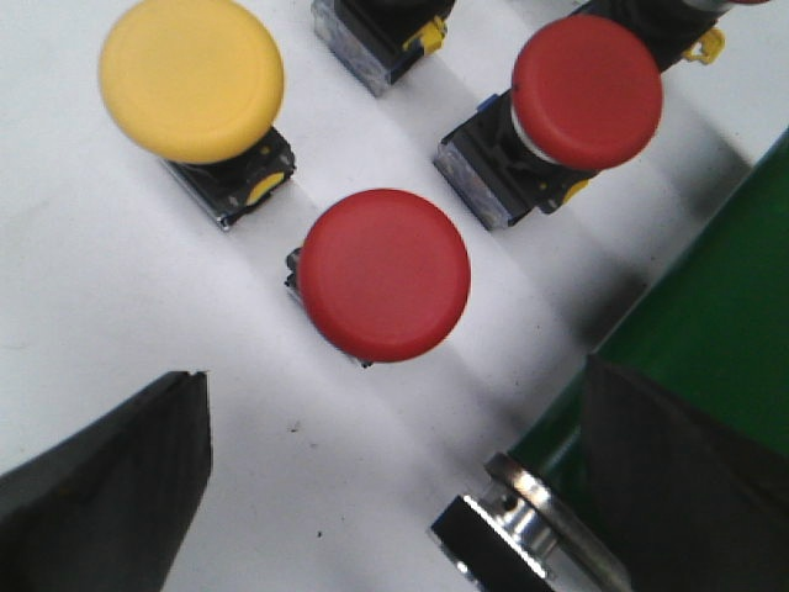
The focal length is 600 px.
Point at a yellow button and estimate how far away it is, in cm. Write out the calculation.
Pixel: (190, 68)
Opposite edges: (100, 82), (282, 82)
Size in the image = 282 − 100 = 182 px
Actual size ≈ 3.7 cm
Depth = focal length × actual size ÷ size in the image = 600 × 3.7 ÷ 182 = 12.2 cm
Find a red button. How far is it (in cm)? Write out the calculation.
Pixel: (385, 270)
Opposite edges: (323, 214), (445, 336)
Size in the image = √((445 − 323)² + (336 − 214)²) = 173 px
Actual size ≈ 3.7 cm
Depth = focal length × actual size ÷ size in the image = 600 × 3.7 ÷ 173 = 12.8 cm
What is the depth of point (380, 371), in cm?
20.3
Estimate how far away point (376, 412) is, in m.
0.201
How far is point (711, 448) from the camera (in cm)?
7.9
